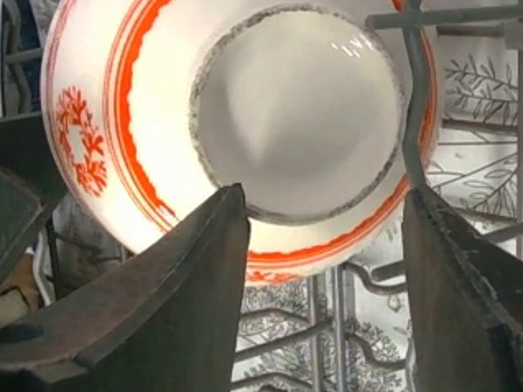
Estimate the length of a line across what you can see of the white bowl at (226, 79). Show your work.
Actual span ≈ 9.4 cm
Opposite edges: (44, 79), (407, 90)
Span in the image = √((407 − 44)² + (90 − 79)²) = 363 px
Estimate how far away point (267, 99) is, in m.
0.164
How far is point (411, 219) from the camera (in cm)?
12.9
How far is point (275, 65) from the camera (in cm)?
16.4
